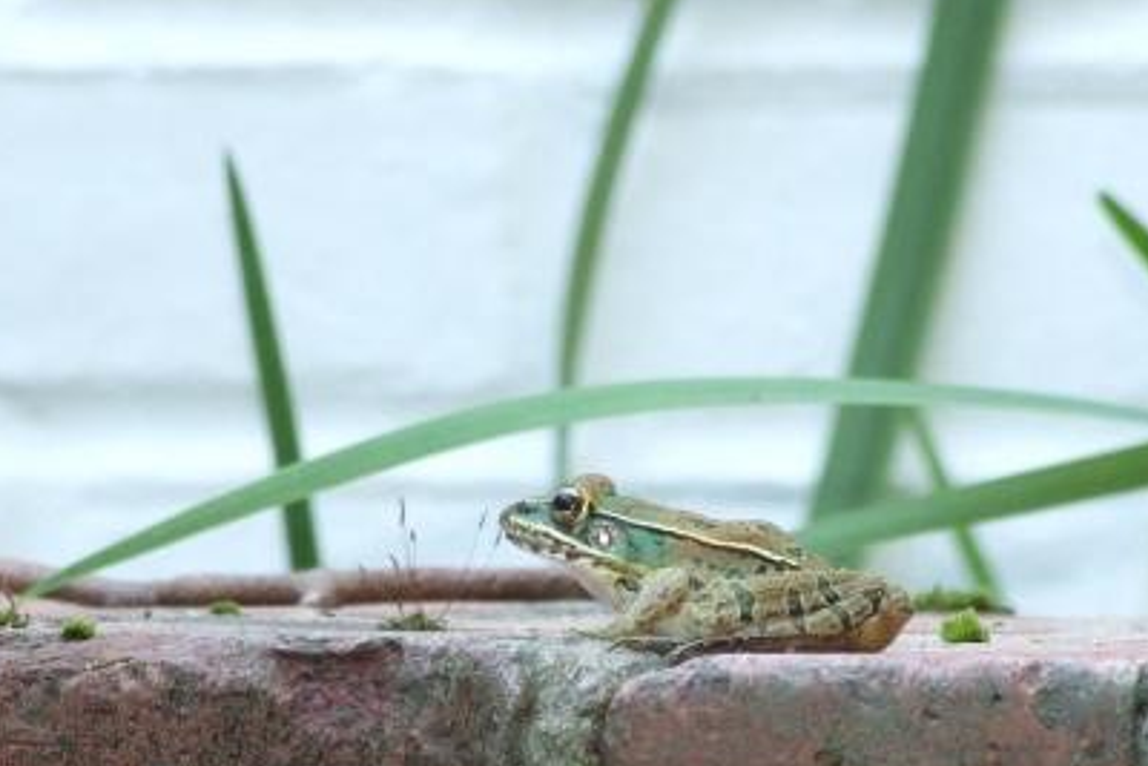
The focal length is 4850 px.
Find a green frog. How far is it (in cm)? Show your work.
Position in the image: (704, 575)
Edge pixels: (497, 517), (899, 632)
Apparent span = sqrt((899 - 497)^2 + (632 - 517)^2) = 418 px
Physical span ≈ 6.5 cm
Distance = focal length * physical span / apparent span = 4850 * 6.5 / 418 = 75.4 cm
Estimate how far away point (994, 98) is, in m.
1.031
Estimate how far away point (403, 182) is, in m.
1.040
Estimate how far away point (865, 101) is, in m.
1.031
